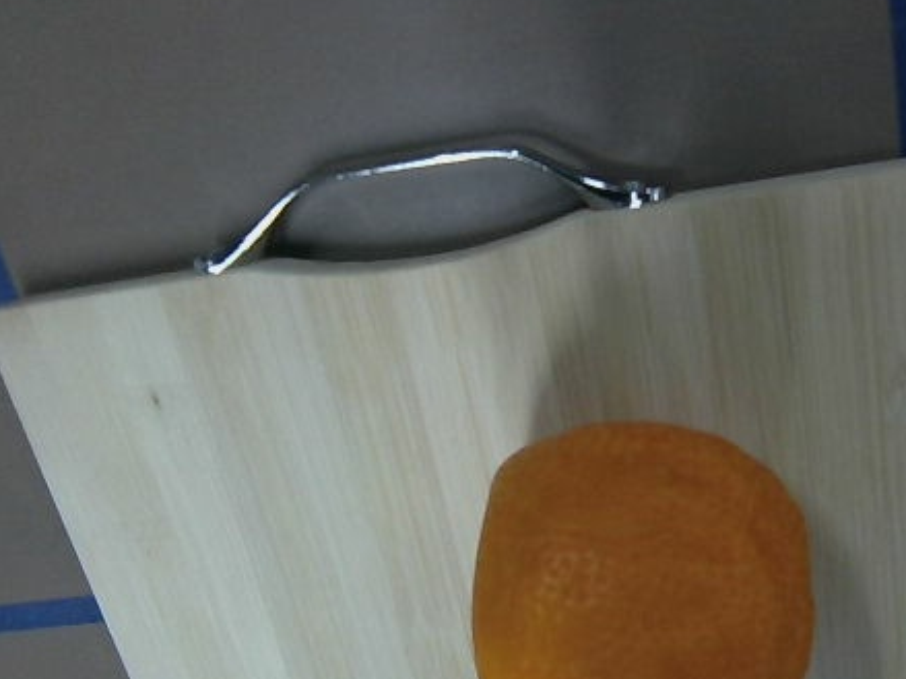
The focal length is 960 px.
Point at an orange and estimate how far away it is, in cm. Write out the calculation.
Position in the image: (642, 611)
Opposite edges: (475, 593), (810, 593)
Apparent size = 810 - 475 = 335 px
Actual size ≈ 6.5 cm
Distance from the camera = focal length · actual size / apparent size = 960 · 6.5 / 335 = 18.6 cm
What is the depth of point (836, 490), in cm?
23.1
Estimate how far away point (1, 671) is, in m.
0.316
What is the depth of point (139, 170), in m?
0.238
